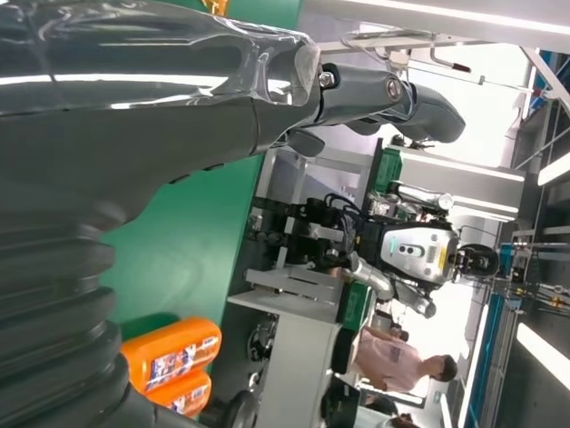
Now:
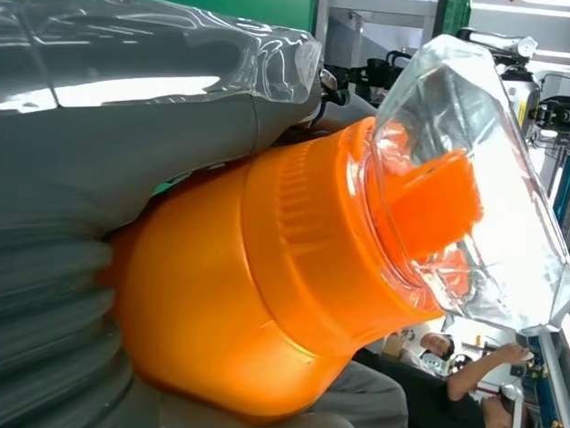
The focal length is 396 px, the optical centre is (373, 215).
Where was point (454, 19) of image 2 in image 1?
[387, 171]
